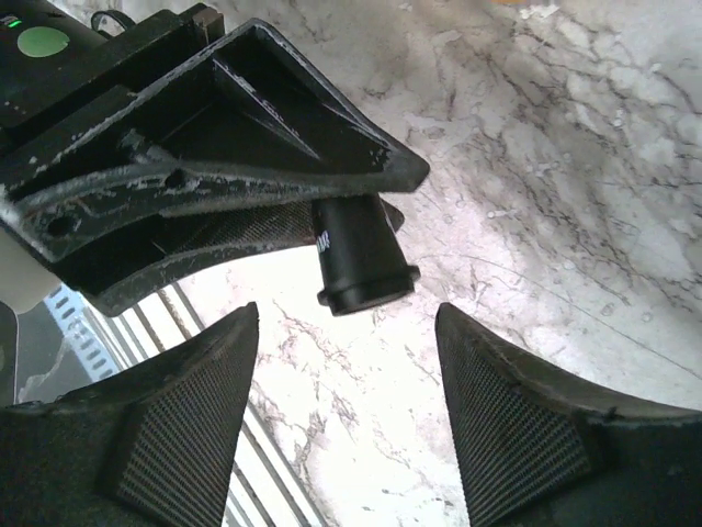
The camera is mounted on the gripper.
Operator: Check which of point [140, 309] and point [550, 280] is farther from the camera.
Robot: point [140, 309]
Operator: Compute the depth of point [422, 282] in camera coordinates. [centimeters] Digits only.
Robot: 29.3
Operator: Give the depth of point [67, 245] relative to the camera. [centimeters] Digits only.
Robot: 12.0
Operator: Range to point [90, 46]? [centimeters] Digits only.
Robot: 14.0
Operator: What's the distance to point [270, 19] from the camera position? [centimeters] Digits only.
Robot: 29.4
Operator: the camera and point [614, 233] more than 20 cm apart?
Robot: yes
